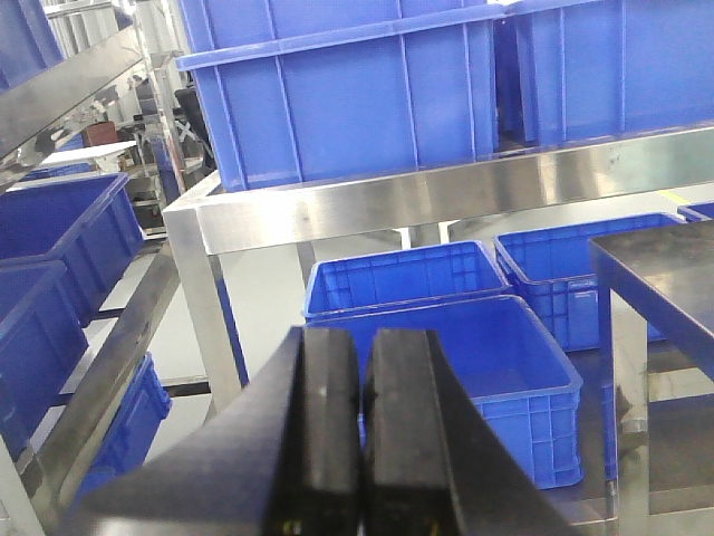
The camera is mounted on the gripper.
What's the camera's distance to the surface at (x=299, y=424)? 8.6 centimeters.
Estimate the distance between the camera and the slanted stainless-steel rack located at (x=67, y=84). 85.2 centimeters.
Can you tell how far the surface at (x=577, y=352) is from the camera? 116.5 centimeters.
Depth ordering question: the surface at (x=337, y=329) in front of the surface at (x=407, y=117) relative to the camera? Yes.
